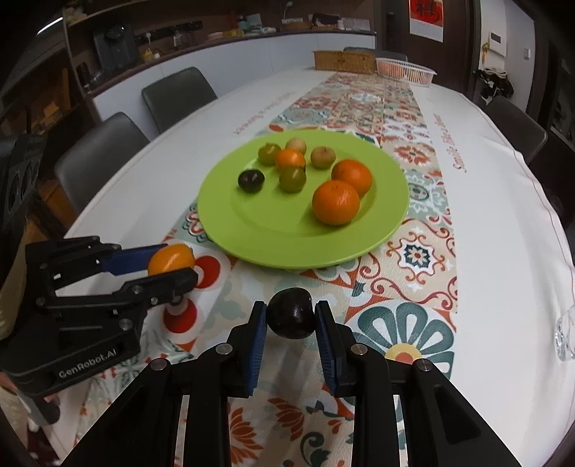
Please identify which of the spot at <447, 197> and the dark plum seen at <292, 313> is nearest the camera. Tell me briefly. Answer: The dark plum seen at <292, 313> is nearer the lens.
Report the depth value at the spot at <433, 271>. Tell me briefly. Answer: 6.3 inches or so.
The spot at <185, 82> and the spot at <348, 106>: which is further from the camera? Tell me briefly. Answer: The spot at <185, 82> is deeper.
When you look at this picture and think about how far things are from the camera, which would you say is nearer, the spot at <390, 348> or the spot at <243, 182>? Tell me briefly. Answer: The spot at <390, 348>, it seems.
